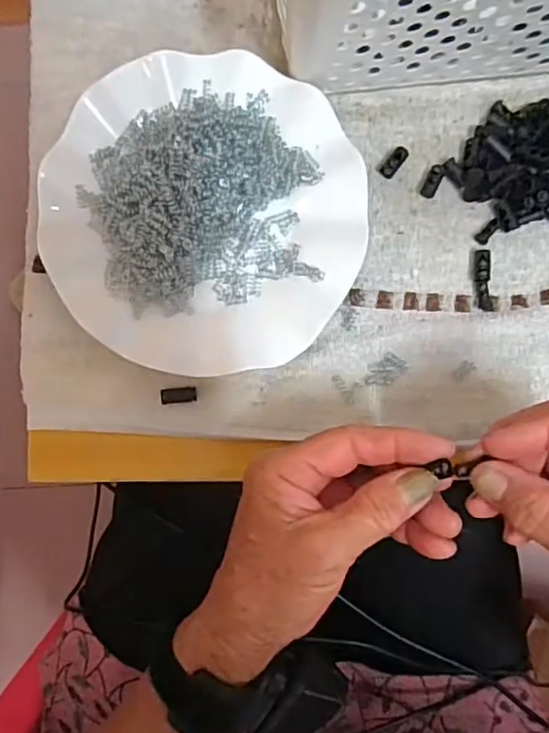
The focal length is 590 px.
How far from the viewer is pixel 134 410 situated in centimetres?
34.8

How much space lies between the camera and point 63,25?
364mm

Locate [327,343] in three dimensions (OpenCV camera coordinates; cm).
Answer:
(3.1, -1.3, 35.5)

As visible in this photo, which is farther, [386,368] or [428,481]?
[386,368]

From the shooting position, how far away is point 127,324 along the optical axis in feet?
1.098

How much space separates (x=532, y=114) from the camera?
0.373 m

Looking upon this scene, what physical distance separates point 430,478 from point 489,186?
19.0cm

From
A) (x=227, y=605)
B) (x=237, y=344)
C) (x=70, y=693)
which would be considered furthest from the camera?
(x=70, y=693)

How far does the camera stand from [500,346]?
1.193 feet

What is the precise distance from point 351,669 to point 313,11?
1.305ft

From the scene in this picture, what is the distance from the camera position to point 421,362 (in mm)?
358

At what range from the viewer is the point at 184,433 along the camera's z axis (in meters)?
0.349

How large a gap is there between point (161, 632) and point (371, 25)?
1.036ft

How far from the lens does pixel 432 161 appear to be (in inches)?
14.82

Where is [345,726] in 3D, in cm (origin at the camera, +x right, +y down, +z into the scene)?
(4.4, 22.7, 36.5)

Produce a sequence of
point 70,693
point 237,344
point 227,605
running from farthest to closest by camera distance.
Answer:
point 70,693 → point 237,344 → point 227,605

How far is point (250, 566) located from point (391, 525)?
66mm

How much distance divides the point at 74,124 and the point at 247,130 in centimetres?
10.0

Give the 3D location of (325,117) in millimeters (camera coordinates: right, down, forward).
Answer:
(29, -144, 355)

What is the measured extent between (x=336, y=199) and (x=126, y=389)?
166 millimetres

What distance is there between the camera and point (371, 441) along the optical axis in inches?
10.88

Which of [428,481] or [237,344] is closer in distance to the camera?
[428,481]

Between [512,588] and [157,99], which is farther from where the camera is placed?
[512,588]
